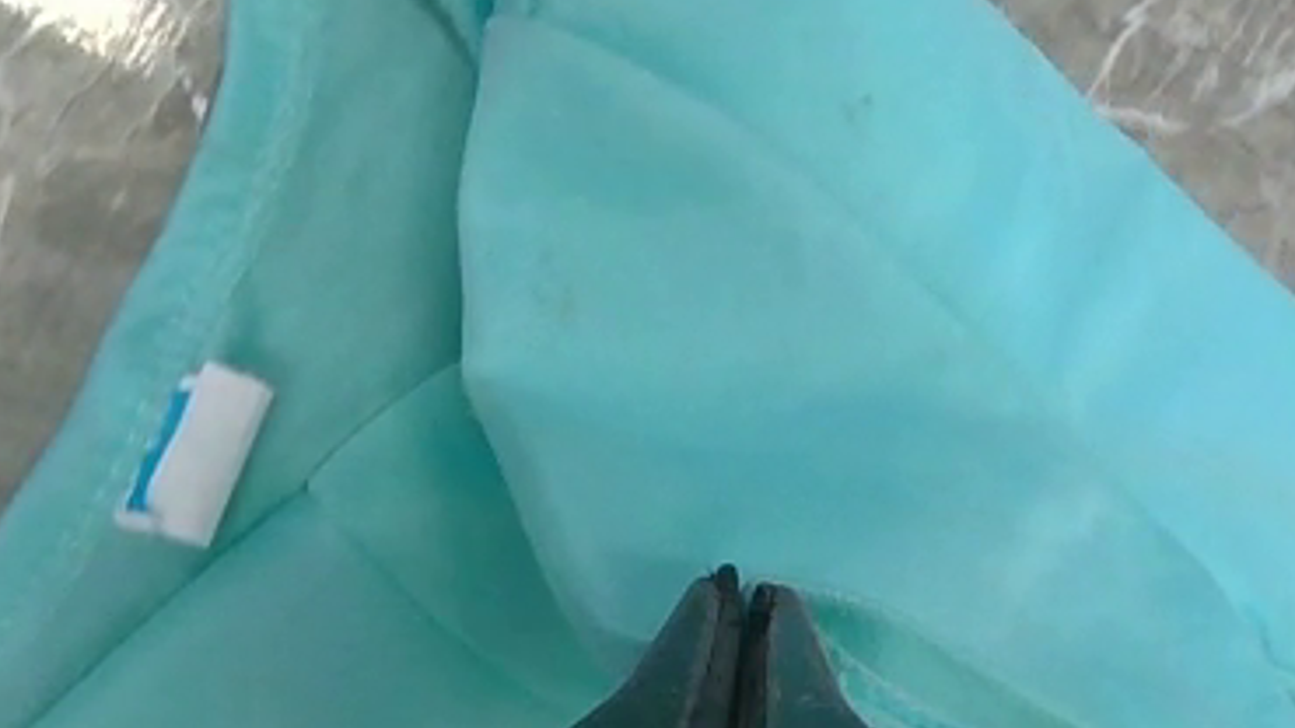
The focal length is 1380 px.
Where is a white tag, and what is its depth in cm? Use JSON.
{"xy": [187, 481], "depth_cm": 19.7}
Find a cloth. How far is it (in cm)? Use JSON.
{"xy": [645, 222], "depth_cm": 22.2}
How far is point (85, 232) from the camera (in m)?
0.197
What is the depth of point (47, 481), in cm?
19.2
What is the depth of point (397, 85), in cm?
21.3
